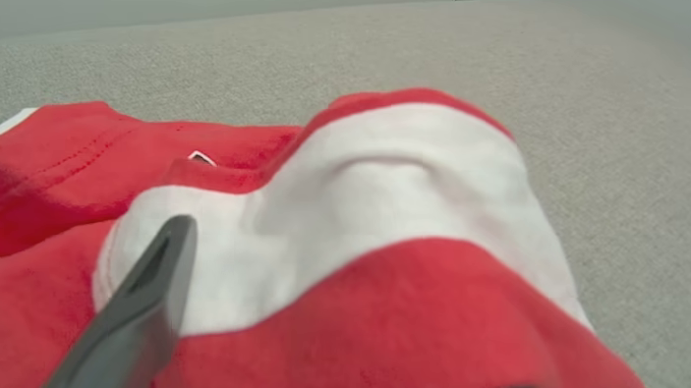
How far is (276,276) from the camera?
8.6cm

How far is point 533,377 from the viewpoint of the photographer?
0.07m

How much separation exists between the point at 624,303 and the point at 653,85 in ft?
1.01

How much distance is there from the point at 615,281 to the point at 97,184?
0.23 meters

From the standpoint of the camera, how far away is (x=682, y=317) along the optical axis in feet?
0.77

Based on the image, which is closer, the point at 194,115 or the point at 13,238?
the point at 13,238

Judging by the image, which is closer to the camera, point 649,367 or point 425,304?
point 425,304

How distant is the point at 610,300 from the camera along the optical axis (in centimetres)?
22.6

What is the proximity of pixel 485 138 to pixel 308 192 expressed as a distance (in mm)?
34

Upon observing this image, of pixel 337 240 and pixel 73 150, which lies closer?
pixel 337 240

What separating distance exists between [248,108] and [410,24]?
0.22 m

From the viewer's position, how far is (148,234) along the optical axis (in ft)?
0.33

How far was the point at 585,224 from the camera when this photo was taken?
0.26 metres

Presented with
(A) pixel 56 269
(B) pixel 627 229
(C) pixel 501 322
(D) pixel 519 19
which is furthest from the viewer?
(D) pixel 519 19

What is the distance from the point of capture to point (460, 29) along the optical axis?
445 millimetres

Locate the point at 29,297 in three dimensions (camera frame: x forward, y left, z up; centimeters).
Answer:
(11.1, 8.0, -2.6)

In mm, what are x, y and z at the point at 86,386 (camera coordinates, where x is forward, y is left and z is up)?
(60, 35, -26)

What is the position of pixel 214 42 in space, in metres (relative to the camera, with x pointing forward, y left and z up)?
(0.321, 0.090, 0.103)

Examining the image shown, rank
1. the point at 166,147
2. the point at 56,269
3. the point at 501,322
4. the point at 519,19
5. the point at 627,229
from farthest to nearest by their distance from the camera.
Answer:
the point at 519,19 → the point at 627,229 → the point at 166,147 → the point at 56,269 → the point at 501,322

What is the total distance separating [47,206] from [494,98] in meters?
0.30

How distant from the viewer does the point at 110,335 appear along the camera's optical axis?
6.7 centimetres

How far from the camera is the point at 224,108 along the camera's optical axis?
25.6cm

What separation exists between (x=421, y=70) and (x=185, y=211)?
0.28 metres
